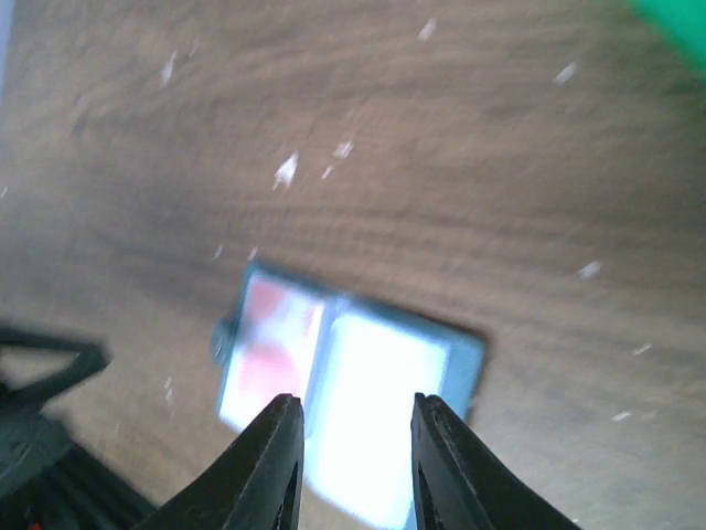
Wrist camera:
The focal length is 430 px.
Ranking the spot at pixel <218, 187> and the spot at pixel <424, 278> by depth, the farther comes out as the spot at pixel <218, 187>.
The vector from the spot at pixel <424, 278> to the spot at pixel <234, 374> has a length of 13.6cm.
Judging by eye, the spot at pixel <232, 183> is 29.5cm from the camera.
From the lens, the spot at pixel <389, 70> is about 23.3cm away.
In the real scene, the spot at pixel <218, 187> and the spot at pixel <232, 183> are separated by 1.4cm, point to point.
The z-distance from the camera to the spot at pixel <376, 129> is 23.5cm.
From the viewpoint of this photo, the spot at pixel <318, 283> is 25.1cm away.
